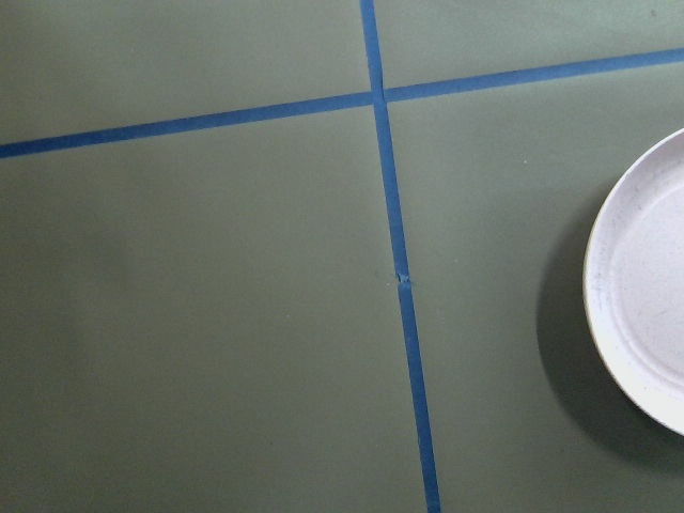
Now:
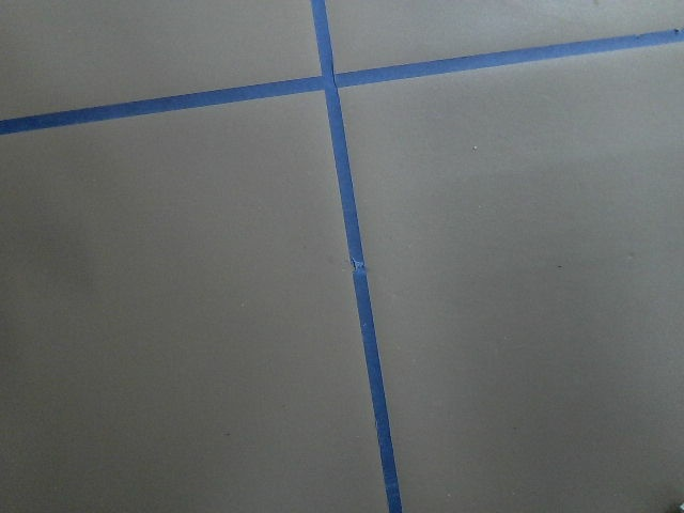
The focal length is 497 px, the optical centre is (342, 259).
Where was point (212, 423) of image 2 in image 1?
[256, 431]
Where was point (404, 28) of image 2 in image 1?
[454, 43]
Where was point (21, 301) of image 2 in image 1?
[80, 307]
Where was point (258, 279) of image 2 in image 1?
[303, 290]
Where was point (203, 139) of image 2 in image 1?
[254, 153]
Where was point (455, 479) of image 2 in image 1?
[499, 500]
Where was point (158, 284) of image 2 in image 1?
[208, 293]
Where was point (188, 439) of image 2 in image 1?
[232, 446]
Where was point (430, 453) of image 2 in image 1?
[473, 472]
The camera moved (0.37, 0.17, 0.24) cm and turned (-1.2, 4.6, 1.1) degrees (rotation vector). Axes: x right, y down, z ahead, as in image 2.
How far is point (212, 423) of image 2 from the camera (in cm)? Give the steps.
In image 1: (256, 431)
Lens distortion: small
Corrected for the turn = (256, 431) rotated by (1.2, -4.6, -1.1) degrees = (218, 424)
Parallax in x = 218 − 212 = 6 px, too small to triangulate
Estimated depth ≈ 36.0 cm
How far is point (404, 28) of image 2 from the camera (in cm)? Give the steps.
In image 1: (454, 43)
Lens distortion: small
Corrected for the turn = (454, 43) rotated by (1.2, -4.6, -1.1) degrees = (409, 32)
Parallax in x = 409 − 404 = 5 px, too small to triangulate
Estimated depth ≈ 35.8 cm
